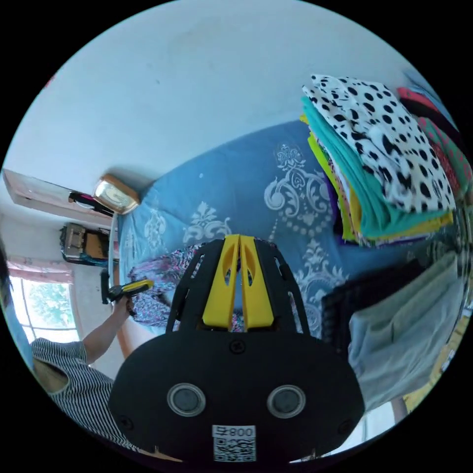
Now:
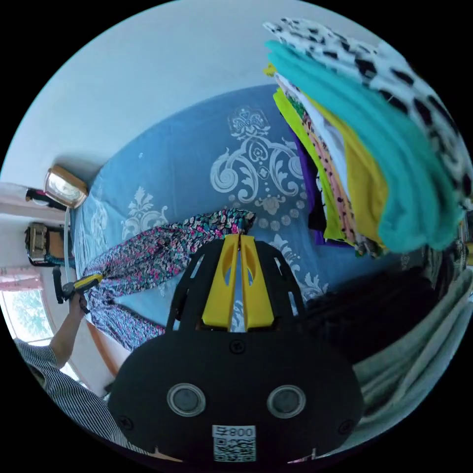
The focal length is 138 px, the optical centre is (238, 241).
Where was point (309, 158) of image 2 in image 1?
[332, 187]
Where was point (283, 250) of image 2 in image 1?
[316, 250]
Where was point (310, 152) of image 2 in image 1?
[333, 183]
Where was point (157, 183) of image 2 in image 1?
[219, 199]
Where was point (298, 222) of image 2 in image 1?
[327, 230]
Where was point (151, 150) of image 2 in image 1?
[210, 172]
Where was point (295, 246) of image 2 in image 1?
[325, 247]
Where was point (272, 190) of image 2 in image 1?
[309, 208]
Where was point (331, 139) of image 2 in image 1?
[344, 180]
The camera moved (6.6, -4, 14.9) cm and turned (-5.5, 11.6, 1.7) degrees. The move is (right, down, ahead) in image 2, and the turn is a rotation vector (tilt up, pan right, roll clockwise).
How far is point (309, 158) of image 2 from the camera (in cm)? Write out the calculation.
Match in image 1: (332, 187)
Lens distortion: too large to triangulate
Estimated depth ≈ 23.9 cm
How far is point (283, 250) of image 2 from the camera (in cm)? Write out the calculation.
Match in image 1: (316, 250)
Lens distortion: too large to triangulate
Estimated depth ≈ 30.6 cm
